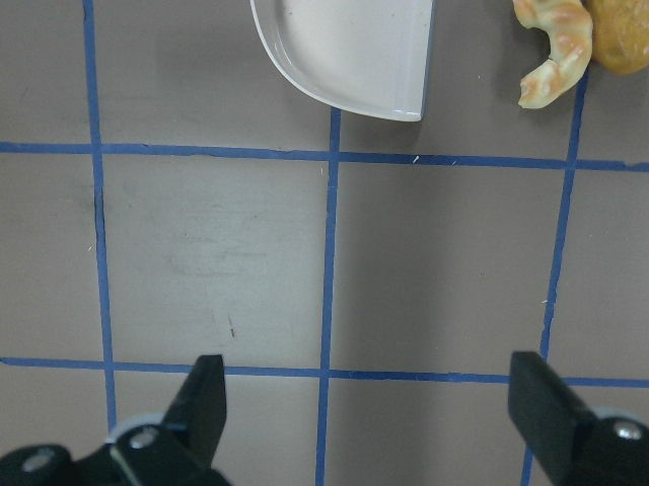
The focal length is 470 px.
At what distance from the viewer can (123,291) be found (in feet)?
1.65

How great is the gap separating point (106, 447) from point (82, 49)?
463mm

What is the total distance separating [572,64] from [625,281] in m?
0.24

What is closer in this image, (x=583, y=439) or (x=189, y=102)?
(x=583, y=439)

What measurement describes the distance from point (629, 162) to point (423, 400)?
1.078 feet

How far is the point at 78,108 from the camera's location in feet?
1.52

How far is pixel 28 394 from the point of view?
52.7 centimetres

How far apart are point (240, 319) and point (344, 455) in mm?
200

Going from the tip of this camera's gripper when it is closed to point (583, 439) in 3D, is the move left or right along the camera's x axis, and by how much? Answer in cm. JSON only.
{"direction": "right", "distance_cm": 4.1}

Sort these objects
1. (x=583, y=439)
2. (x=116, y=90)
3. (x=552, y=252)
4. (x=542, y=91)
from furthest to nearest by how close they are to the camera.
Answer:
(x=552, y=252) → (x=116, y=90) → (x=542, y=91) → (x=583, y=439)

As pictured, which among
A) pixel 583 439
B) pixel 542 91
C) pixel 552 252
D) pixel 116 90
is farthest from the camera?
pixel 552 252

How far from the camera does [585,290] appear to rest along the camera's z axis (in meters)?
0.50

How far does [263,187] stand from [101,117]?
171 millimetres

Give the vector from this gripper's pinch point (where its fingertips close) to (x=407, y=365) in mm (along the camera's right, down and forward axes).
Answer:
(70, 97, 361)

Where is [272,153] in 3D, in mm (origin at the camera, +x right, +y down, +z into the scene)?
(-60, -88, 472)

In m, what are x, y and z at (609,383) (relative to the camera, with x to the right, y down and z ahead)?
(0.308, 0.158, 0.526)

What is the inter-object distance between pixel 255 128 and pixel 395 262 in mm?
198

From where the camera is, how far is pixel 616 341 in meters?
0.52

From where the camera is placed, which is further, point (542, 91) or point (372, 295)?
point (372, 295)

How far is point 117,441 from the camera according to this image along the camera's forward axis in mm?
96

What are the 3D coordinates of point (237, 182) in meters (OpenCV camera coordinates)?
(-0.096, -0.060, 0.478)

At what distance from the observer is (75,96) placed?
0.46 meters

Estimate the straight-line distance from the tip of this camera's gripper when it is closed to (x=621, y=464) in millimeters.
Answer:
87

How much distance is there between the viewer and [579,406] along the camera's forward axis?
0.359 ft

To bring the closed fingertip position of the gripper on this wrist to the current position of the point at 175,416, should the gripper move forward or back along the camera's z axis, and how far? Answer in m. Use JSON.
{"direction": "back", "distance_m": 0.051}

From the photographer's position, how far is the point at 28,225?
1.599 ft

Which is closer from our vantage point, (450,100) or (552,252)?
(450,100)
